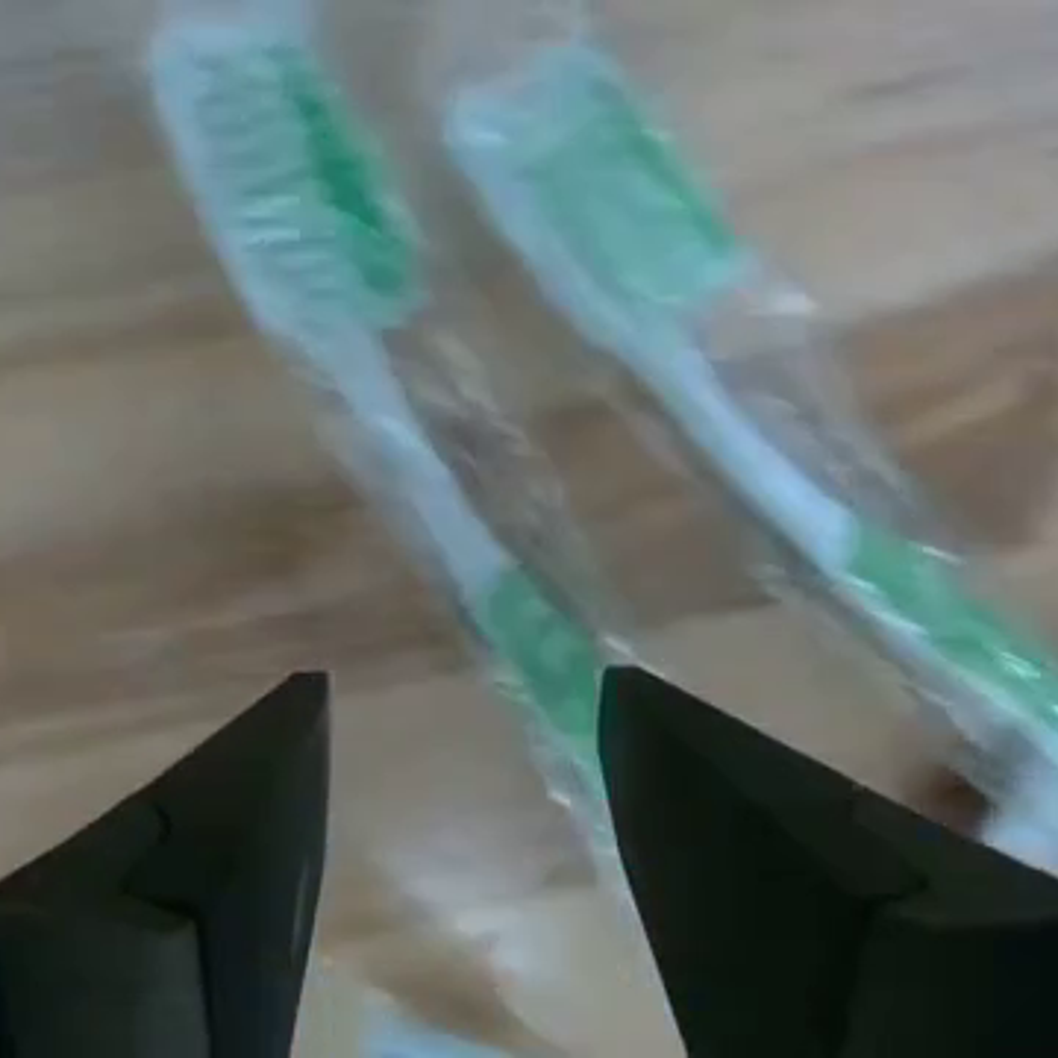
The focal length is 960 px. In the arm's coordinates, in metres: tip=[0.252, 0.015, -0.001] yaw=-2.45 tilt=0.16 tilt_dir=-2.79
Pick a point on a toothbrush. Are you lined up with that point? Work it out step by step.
Toothbrush: pixel (601, 207)
Going straight down, the gripper lands at: (451, 645)
Offset right in the image ≈ 0.014 m
Offset up in the image ≈ 0.053 m
Image right, in the arm's axes = (cos(yaw), sin(yaw)) = (cos(-2.45), sin(-2.45)) = (-0.770, -0.638)
Image up, in the arm's axes = (-sin(yaw), cos(yaw)) = (0.638, -0.770)
Move = offset right * image right + offset up * image up = 0.014 * (-0.770, -0.638) + 0.053 * (0.638, -0.770) = (0.023, -0.050) m
Target = tip + move = (0.252, 0.015) + (0.023, -0.050) = (0.275, -0.035) m
Distance to move = sqrt(0.023^2 + (-0.050)^2) = 0.055 m
Lined up (within 0.02 m)? 0.055 >= 0.02, so no
